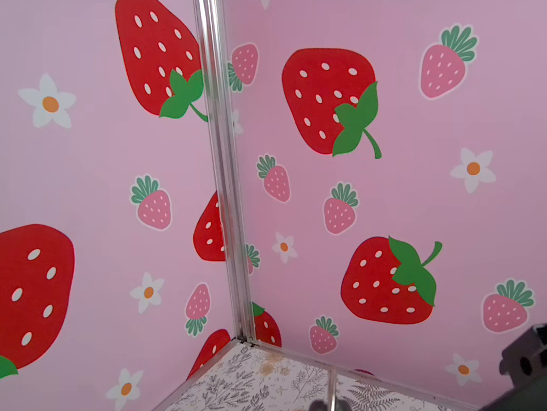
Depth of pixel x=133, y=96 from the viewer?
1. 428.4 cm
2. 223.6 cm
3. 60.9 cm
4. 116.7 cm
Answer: 3.
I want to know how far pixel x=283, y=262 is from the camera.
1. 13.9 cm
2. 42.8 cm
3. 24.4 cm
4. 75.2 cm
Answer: 4.
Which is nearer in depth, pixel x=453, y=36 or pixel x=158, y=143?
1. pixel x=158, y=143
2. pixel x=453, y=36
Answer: 2.
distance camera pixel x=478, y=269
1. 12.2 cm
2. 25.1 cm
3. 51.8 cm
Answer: 3.
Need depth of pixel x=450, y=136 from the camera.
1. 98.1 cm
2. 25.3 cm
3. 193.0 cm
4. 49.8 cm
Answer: 4.
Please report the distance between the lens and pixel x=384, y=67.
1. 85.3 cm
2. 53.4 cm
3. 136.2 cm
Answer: 2.
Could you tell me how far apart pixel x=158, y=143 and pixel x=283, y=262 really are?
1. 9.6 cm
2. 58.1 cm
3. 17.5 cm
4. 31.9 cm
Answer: 4.
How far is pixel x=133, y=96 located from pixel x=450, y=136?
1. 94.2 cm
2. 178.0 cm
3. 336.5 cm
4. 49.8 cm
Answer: 4.
